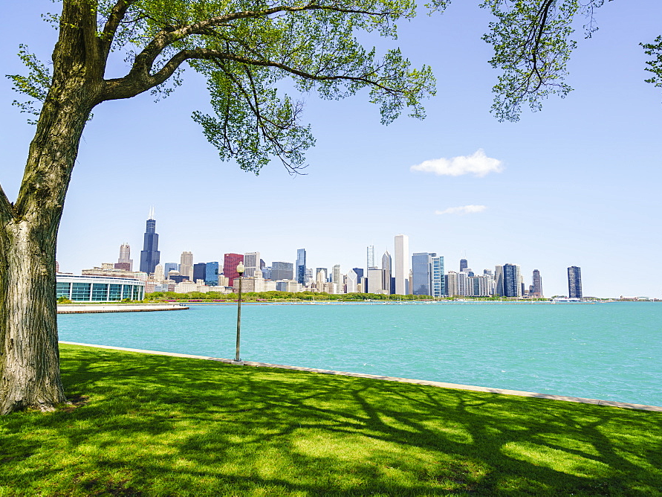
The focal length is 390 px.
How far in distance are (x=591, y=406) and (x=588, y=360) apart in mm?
24622

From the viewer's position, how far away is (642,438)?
259 inches

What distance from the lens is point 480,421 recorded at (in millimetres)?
7295

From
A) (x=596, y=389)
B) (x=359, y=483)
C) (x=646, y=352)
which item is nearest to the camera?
(x=359, y=483)

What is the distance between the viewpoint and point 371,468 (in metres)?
4.91

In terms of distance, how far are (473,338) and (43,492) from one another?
43718 mm

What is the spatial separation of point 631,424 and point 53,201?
11.9 meters

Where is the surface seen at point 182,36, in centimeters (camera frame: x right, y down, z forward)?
(-339, -484, 912)

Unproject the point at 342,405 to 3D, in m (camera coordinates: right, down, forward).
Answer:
(0.26, 3.22, 8.00)

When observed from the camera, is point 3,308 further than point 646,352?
No

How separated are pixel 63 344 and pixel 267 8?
51.5 feet

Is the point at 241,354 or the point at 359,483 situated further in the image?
the point at 241,354

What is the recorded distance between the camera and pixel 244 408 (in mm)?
7531

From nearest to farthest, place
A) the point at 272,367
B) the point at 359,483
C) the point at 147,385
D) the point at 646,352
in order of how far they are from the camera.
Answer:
the point at 359,483 < the point at 147,385 < the point at 272,367 < the point at 646,352

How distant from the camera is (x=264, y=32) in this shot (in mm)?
10552

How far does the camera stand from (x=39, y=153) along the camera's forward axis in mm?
7463

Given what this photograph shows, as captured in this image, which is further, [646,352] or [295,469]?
[646,352]

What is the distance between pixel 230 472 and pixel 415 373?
1929cm

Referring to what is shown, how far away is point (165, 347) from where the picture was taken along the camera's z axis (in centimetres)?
3198

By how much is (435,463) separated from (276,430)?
2.50 meters

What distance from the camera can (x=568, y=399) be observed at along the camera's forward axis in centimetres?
984

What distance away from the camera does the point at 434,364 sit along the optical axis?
25.4m

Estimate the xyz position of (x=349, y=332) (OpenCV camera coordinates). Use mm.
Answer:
(2429, 10710, 49498)
